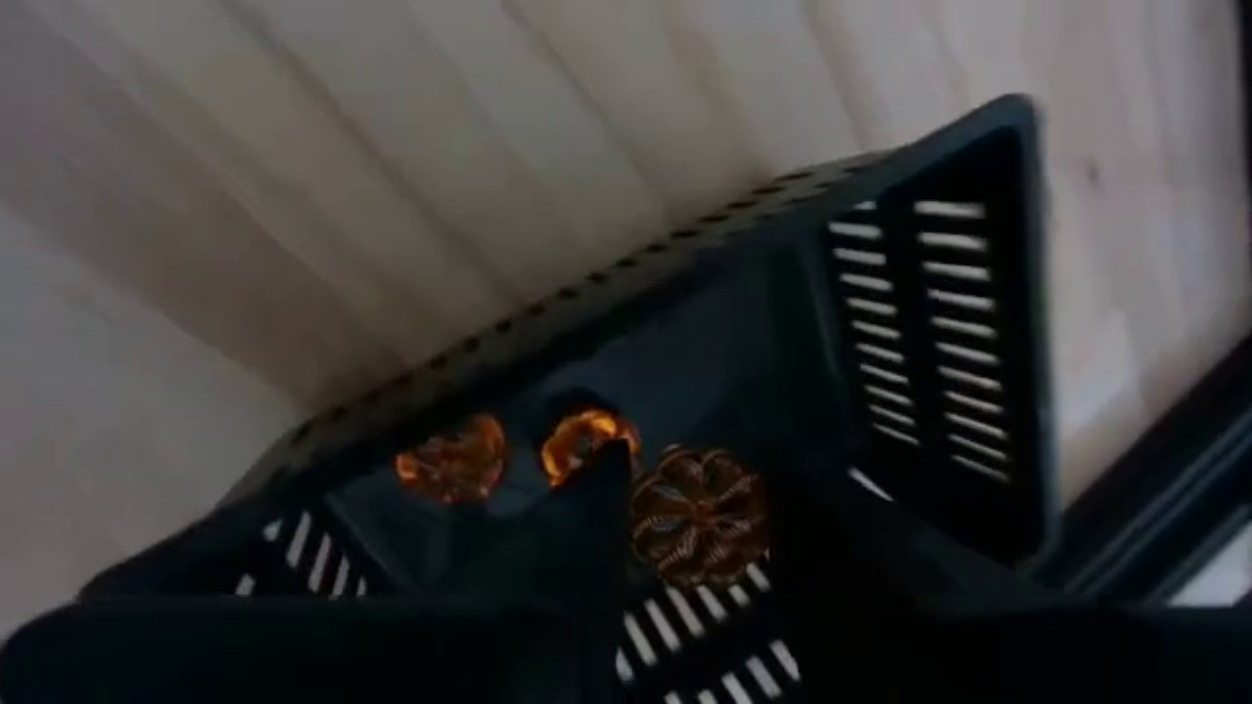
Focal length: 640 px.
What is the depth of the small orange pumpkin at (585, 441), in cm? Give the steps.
Physical size ≈ 2.2 cm
Opposite edges: (542, 458), (632, 425)
Size in the image = √((632 - 542)² + (458 - 425)²) = 96 px
Distance from the camera = focal length · physical size / size in the image = 640 · 2.2 / 96 = 14.7 cm
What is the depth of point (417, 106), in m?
0.119
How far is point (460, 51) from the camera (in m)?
0.119
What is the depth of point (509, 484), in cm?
14.7
